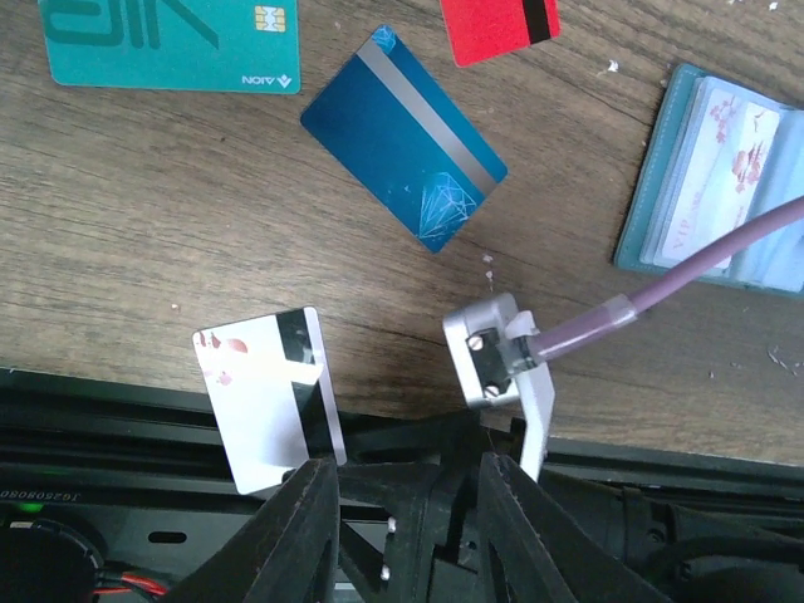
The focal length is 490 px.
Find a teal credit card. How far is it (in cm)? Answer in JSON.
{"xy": [166, 44], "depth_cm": 17.8}
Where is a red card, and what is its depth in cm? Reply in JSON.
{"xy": [484, 28], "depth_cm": 21.2}
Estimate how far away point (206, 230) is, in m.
0.201
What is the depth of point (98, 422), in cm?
21.0
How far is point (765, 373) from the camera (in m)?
0.335
